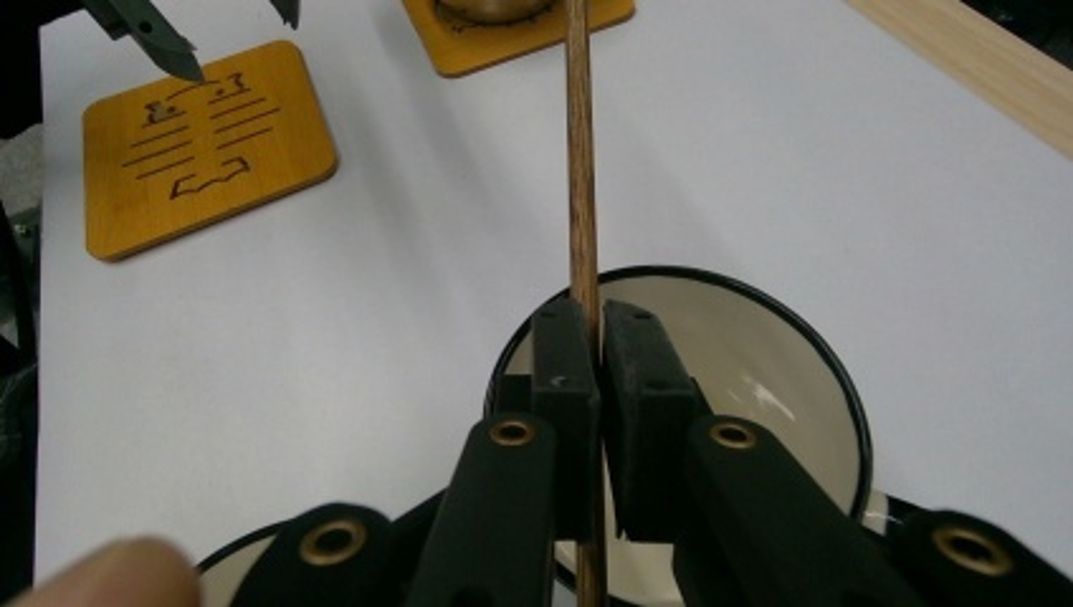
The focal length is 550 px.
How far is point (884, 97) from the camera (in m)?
0.31
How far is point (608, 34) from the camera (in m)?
0.36
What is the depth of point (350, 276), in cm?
27.9
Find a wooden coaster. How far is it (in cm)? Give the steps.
Pixel: (206, 147)
Opposite edges: (87, 187), (318, 106)
Size in pixels = √((318 - 87)² + (187 - 106)²) = 245 px
Actual size ≈ 14.2 cm
Distance from the camera = focal length · actual size / size in pixels = 550 · 14.2 / 245 = 31.9 cm
